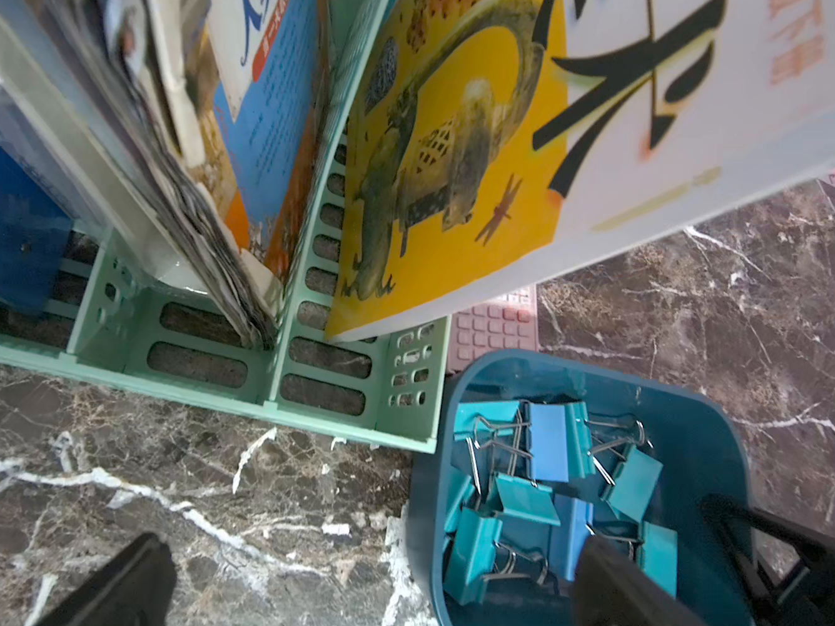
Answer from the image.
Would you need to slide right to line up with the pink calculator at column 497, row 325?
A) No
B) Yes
B) Yes
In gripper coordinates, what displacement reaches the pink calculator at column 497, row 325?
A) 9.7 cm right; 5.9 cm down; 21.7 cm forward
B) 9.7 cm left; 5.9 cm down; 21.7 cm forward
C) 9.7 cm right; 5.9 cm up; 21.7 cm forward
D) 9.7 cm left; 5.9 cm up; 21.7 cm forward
A) 9.7 cm right; 5.9 cm down; 21.7 cm forward
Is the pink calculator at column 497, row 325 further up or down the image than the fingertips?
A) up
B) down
A) up
